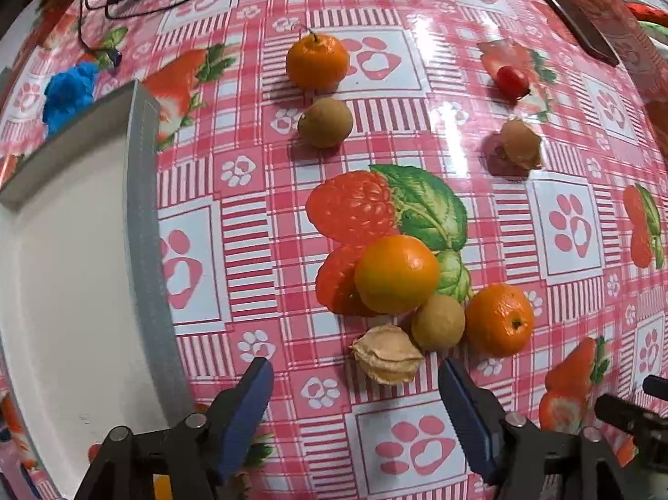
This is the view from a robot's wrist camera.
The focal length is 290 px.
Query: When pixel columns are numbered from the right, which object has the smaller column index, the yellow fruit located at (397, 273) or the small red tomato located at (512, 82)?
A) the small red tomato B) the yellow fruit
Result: A)
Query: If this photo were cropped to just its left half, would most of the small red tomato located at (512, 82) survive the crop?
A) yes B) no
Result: B)
